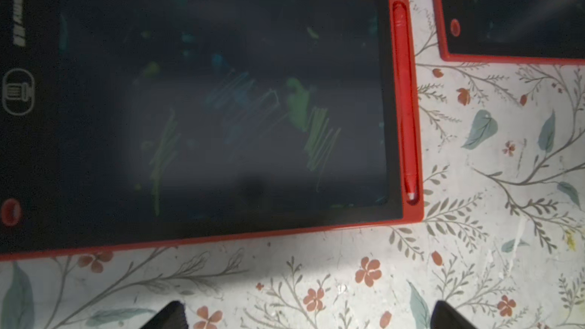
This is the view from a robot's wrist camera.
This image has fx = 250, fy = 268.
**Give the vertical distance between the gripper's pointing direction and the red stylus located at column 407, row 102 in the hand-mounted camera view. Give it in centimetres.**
5.2 up

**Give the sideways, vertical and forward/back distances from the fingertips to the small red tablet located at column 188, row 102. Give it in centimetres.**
6.2 to the left, 5.8 up, 7.0 forward

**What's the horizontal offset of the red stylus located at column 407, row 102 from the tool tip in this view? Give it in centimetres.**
6.3 to the right

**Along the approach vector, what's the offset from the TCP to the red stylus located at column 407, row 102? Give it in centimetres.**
9.8

